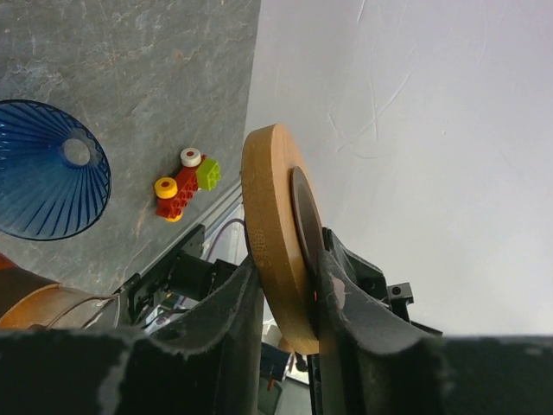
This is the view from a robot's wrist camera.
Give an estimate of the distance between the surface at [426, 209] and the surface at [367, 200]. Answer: Close to 11.9 cm.
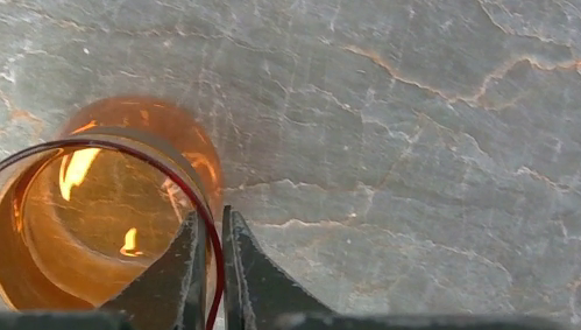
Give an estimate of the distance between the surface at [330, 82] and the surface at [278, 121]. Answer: Close to 3.4 cm.
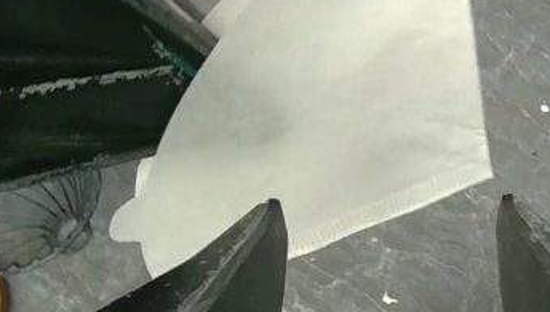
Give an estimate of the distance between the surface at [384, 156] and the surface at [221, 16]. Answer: Close to 6.1 cm.
